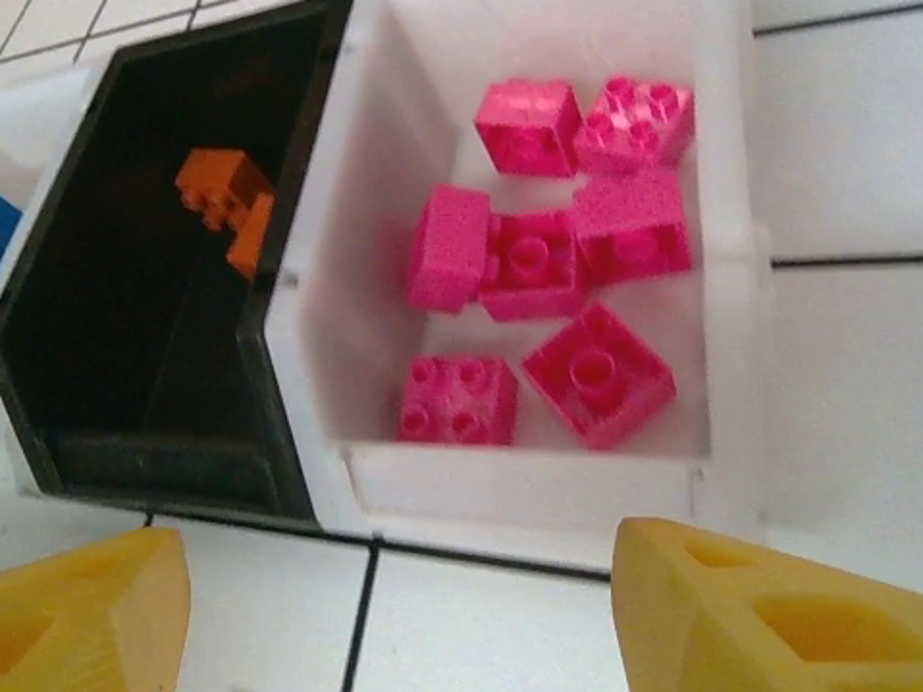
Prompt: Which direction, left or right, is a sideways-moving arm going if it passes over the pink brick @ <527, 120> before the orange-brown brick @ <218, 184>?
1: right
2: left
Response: 2

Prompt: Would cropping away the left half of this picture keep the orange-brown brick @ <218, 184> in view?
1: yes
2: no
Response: 2

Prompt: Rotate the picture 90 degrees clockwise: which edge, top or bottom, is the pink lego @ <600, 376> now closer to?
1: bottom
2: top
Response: 1

